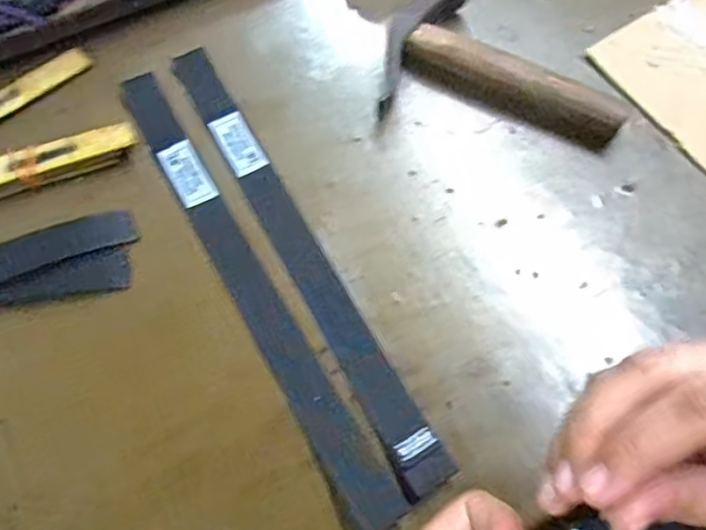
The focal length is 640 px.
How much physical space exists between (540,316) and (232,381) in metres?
0.18

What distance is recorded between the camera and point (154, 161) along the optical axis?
1.364 ft

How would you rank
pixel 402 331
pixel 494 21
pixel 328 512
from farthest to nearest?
pixel 494 21 → pixel 402 331 → pixel 328 512

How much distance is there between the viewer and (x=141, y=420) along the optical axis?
0.35 meters

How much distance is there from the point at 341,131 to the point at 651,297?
21.9 cm

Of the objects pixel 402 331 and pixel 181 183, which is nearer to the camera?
pixel 402 331

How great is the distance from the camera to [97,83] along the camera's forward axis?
1.435 ft

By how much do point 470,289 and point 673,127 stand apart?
0.593 feet

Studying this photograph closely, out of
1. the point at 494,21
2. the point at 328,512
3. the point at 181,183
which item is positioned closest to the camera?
the point at 328,512

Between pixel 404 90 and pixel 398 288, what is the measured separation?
14.3cm

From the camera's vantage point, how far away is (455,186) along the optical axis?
1.356ft

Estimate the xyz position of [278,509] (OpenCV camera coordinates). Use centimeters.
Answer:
(-3.9, 12.7, 33.3)

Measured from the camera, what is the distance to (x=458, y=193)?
0.41 m

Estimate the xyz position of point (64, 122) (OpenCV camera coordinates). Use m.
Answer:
(-0.191, -0.094, 0.422)

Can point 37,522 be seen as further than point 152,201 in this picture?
No

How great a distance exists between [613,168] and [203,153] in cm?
26.8

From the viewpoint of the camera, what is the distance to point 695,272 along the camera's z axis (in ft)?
1.27

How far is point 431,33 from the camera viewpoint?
427mm

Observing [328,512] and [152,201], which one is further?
[152,201]

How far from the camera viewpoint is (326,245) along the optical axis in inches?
15.56

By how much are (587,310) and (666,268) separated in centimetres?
5.7

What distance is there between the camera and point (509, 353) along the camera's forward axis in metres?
0.37

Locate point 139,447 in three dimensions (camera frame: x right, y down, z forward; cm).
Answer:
(-11.5, 9.8, 34.6)
